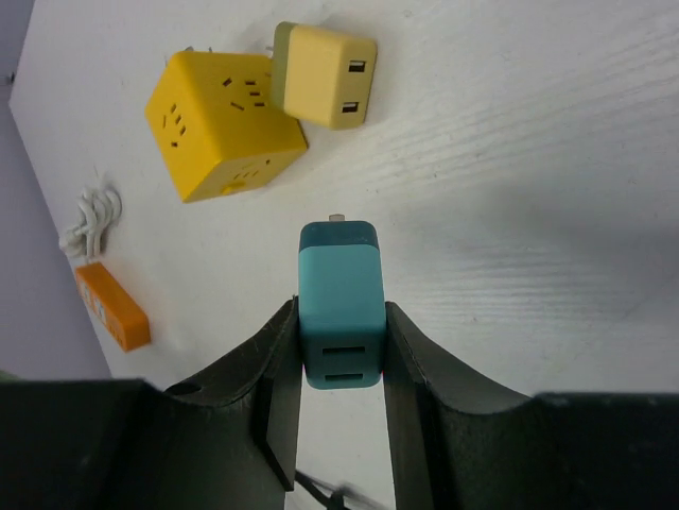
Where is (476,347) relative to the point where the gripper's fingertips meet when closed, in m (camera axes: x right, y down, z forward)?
(0.064, 0.024, 0.052)

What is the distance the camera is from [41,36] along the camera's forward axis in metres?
0.494

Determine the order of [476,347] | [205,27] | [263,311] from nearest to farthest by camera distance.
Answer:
1. [476,347]
2. [205,27]
3. [263,311]

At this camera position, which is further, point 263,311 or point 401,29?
point 263,311

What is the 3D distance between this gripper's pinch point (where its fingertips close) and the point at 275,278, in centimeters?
16.0

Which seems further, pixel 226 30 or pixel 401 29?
pixel 226 30

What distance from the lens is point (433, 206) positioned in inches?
7.68

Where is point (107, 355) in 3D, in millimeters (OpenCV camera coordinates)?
(-429, 167, 738)

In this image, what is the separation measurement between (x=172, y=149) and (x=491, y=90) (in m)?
0.166

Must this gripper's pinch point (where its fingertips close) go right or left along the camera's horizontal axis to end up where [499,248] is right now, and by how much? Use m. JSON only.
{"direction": "right", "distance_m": 0.066}

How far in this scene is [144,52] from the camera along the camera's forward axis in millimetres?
337

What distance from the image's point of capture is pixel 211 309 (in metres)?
0.387

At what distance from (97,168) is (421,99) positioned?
0.453 metres

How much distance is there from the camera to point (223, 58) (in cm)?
21.4

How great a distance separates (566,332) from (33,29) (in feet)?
2.166

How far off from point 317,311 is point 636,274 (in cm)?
11.4

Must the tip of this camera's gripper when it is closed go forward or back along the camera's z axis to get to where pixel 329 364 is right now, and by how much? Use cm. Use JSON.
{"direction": "back", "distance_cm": 6.0}

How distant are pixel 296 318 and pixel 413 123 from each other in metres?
0.112

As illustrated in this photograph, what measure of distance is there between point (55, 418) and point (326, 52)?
0.588ft

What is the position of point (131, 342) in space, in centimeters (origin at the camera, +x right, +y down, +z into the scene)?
(-27.1, 10.1, 51.8)

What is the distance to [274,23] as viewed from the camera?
0.756ft

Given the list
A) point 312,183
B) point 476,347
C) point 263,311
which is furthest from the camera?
point 263,311

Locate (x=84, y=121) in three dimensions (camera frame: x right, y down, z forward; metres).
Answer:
(-0.305, -0.162, 0.477)

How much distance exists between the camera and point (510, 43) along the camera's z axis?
153mm

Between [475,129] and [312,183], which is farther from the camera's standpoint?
[312,183]

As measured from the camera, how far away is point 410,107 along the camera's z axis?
188 millimetres

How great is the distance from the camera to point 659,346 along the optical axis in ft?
0.485
